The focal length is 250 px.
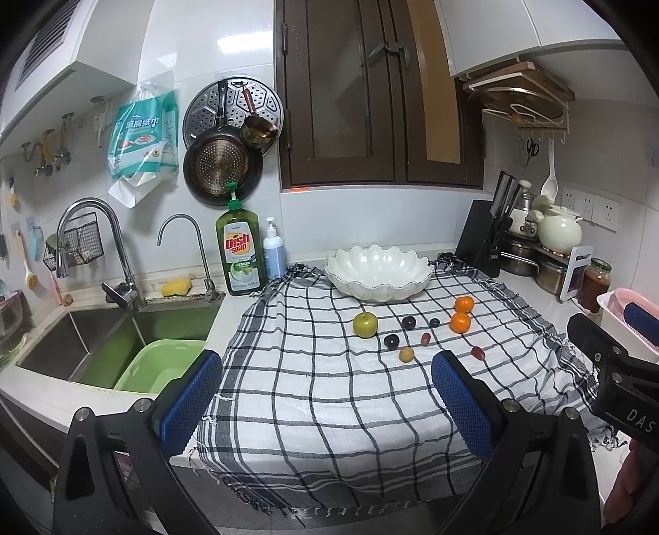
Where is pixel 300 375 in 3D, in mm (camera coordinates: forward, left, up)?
(386, 41, -153)

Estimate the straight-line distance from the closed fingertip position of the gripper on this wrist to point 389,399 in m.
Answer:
0.258

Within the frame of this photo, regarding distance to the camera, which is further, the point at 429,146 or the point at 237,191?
the point at 429,146

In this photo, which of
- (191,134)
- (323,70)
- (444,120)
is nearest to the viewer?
(191,134)

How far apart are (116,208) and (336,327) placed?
0.781 m

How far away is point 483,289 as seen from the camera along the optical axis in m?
0.611

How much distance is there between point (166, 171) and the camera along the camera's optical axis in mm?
553

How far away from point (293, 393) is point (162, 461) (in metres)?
0.329

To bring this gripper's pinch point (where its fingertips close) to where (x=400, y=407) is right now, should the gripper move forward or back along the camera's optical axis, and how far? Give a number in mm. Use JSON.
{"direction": "forward", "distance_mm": 182}

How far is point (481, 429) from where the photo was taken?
63mm

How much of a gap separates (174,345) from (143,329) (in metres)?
0.127

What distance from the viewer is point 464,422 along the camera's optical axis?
76 millimetres

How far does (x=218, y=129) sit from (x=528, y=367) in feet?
2.900

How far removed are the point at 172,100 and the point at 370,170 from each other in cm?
65.9

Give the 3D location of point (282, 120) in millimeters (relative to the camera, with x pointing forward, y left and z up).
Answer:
(582, 120, 432)

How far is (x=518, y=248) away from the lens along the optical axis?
656 mm

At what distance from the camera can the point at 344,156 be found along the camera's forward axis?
0.727 metres

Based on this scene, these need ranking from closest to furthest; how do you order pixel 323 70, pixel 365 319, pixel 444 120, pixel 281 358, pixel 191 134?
pixel 281 358 < pixel 365 319 < pixel 191 134 < pixel 323 70 < pixel 444 120

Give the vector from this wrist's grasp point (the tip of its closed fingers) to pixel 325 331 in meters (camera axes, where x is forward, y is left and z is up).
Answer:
(0.365, 0.002, -0.068)

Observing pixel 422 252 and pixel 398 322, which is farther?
pixel 422 252

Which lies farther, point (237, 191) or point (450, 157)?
point (450, 157)

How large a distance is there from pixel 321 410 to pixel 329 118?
2.511 ft

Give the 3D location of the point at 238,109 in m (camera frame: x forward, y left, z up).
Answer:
(0.544, 0.239, 0.464)

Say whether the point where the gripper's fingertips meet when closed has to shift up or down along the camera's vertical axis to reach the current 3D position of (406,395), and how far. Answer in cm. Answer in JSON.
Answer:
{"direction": "down", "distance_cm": 13.5}

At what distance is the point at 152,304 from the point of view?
0.649 meters

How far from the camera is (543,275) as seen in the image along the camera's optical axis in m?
0.575

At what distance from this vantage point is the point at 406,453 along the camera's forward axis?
0.875 ft
